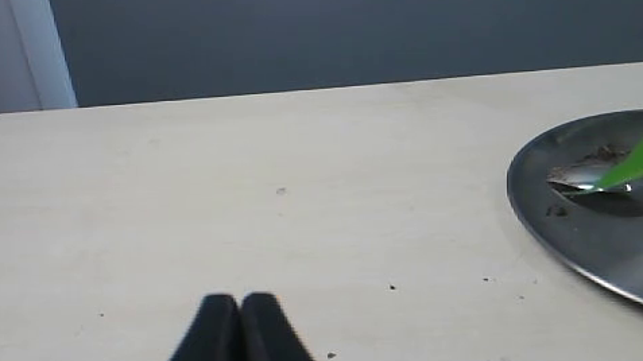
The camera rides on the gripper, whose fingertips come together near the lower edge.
Measured only along the gripper's pointing direction, how far away from the fingertips is the plate at x=605, y=235? In mm, please. 288 mm from the fingertips.
need to line the fingers up with the plate at x=605, y=235, which way, left or right? Hmm, right.
